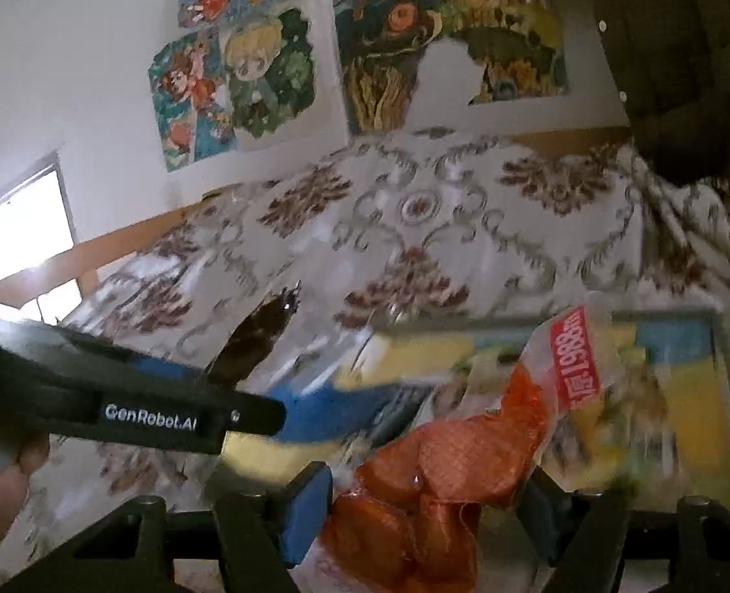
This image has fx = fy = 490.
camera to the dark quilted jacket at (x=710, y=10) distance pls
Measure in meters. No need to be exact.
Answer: It's about 0.46 meters away.
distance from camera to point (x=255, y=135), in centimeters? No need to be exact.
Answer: 123 centimeters from the camera.
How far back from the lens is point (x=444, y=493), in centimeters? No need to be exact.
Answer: About 12 centimeters from the camera.
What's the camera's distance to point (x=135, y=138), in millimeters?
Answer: About 1321 millimeters from the camera.
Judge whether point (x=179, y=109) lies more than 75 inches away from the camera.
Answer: No
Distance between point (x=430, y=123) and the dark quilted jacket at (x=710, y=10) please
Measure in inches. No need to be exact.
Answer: I'd say 28 inches.
